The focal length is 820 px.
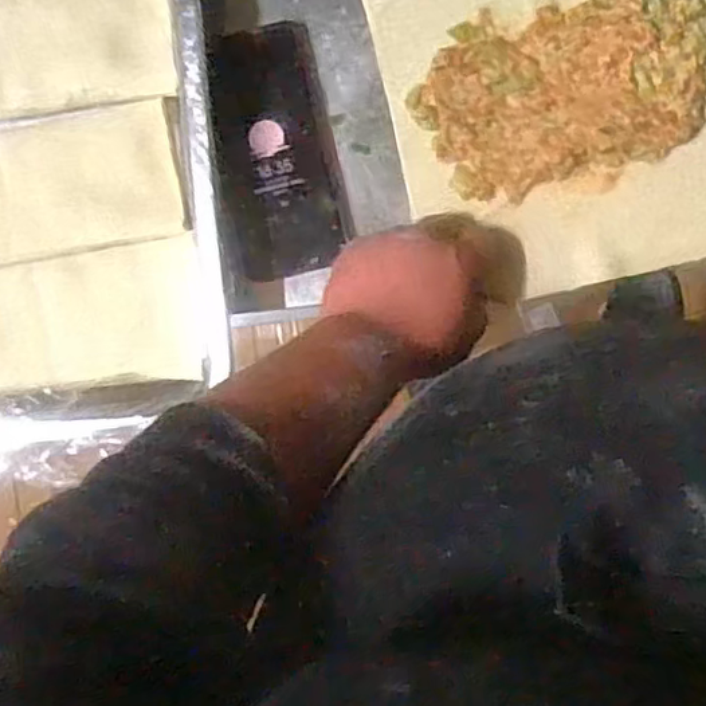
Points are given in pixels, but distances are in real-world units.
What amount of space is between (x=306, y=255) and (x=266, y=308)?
0.05 metres

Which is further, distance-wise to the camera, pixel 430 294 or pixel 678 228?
pixel 678 228

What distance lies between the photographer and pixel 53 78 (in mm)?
561

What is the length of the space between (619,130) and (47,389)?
0.42 m

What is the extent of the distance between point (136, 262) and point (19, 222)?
3.36 inches

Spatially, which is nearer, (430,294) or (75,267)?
(430,294)

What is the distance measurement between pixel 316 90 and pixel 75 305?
22.0 cm

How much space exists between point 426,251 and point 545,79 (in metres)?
0.15

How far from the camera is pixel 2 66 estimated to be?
56.3 centimetres

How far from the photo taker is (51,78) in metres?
0.56

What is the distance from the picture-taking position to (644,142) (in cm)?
54.0

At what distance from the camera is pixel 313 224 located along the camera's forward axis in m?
0.57

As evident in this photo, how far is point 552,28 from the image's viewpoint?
0.54 meters

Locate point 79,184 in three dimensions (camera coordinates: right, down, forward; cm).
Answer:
(-18.6, -11.5, 56.4)

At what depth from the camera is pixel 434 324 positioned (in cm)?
48.3

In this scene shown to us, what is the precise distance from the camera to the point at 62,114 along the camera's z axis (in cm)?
56.3

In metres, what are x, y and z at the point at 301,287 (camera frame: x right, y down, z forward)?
(-0.035, -0.046, 0.567)

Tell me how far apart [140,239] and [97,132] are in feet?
0.25

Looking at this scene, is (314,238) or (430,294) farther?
(314,238)

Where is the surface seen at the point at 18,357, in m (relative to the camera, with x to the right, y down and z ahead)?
(-0.231, 0.003, 0.569)

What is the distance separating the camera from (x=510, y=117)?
544mm
